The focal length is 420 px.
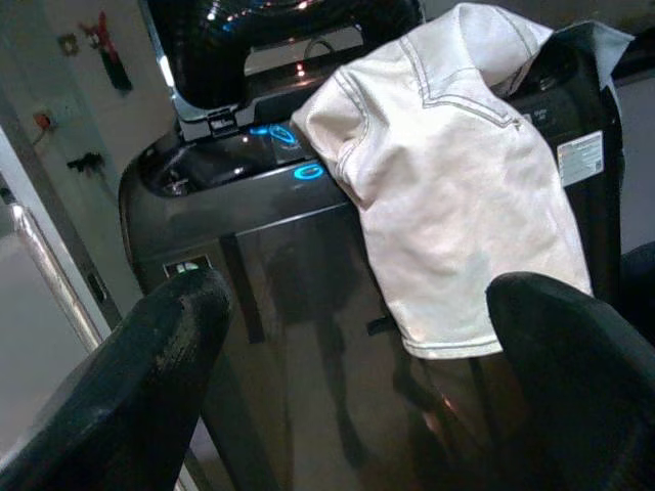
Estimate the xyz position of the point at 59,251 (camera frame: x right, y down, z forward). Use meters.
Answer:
(-0.251, 0.003, 0.385)

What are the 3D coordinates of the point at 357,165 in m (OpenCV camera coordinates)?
(0.023, -0.072, 0.367)

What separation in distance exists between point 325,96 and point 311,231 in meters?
0.133

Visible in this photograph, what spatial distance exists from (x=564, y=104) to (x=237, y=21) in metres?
0.466

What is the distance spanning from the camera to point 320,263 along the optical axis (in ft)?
1.454

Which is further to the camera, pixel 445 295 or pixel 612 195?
pixel 612 195

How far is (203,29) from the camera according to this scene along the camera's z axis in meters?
0.626

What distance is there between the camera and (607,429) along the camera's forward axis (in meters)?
0.066

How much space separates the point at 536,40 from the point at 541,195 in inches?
6.04

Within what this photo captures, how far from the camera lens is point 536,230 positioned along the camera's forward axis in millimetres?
387

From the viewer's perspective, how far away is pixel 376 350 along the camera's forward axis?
1.596 ft

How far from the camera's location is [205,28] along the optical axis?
62.5 centimetres

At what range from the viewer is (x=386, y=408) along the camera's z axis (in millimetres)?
519

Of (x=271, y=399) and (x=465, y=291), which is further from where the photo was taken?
(x=271, y=399)

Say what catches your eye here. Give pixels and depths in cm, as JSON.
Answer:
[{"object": "washing machine", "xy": [257, 257], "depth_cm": 43.6}]

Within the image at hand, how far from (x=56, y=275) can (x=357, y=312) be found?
295 millimetres

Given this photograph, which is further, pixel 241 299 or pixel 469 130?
pixel 241 299

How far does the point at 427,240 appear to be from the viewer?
14.88 inches
